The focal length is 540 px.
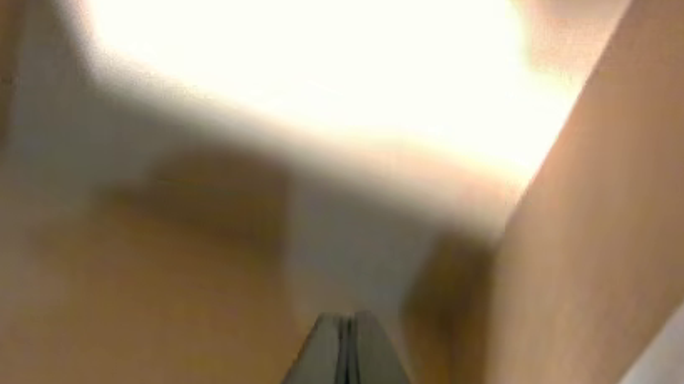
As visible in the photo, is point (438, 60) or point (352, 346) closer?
point (352, 346)

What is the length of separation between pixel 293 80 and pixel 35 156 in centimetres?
9.7

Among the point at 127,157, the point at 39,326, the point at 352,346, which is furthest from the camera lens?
the point at 127,157

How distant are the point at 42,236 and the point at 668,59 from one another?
0.173 metres

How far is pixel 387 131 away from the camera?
17.6 centimetres

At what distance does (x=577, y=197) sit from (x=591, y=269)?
0.088 feet

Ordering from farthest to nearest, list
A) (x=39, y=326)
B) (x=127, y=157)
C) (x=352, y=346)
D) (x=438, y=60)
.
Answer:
(x=127, y=157) → (x=438, y=60) → (x=39, y=326) → (x=352, y=346)

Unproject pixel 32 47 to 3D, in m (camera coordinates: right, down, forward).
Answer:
(-0.101, -0.047, 0.174)

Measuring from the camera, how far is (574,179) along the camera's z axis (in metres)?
0.138

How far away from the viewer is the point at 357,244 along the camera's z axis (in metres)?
0.194

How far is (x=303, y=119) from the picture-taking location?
177 millimetres

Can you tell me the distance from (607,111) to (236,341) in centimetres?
11.7

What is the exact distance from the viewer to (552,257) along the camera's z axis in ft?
0.433

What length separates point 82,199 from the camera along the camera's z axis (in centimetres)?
18.3

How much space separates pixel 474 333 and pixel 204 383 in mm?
81

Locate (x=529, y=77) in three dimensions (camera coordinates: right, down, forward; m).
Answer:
(0.057, -0.035, 0.162)

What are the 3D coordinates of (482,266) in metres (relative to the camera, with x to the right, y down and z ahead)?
(0.049, 0.025, 0.190)

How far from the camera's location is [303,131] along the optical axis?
0.586 feet

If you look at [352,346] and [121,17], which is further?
[121,17]

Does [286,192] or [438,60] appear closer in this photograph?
[438,60]

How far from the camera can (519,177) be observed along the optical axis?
0.577ft

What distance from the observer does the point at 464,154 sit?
0.176 metres

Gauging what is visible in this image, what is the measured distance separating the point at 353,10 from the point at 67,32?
0.302ft
